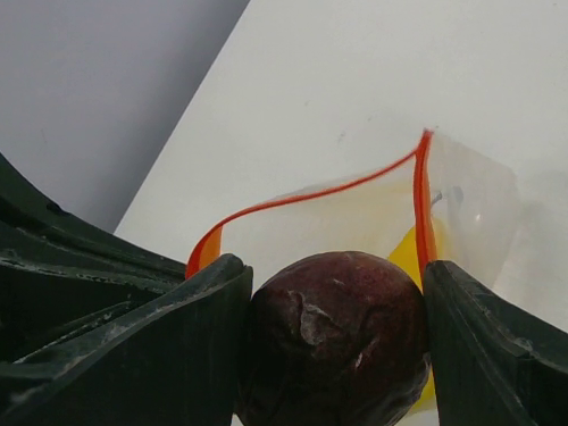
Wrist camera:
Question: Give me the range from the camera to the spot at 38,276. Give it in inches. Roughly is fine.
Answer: The depth is 7 inches.

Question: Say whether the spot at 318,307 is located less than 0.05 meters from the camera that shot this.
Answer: No.

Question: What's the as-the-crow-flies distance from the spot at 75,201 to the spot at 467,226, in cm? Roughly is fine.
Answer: About 53 centimeters.

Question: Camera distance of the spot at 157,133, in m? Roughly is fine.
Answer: Roughly 0.73 meters from the viewpoint.

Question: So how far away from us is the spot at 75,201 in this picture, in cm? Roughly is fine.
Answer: Depth: 70 centimeters.

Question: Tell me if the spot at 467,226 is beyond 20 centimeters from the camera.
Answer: Yes.

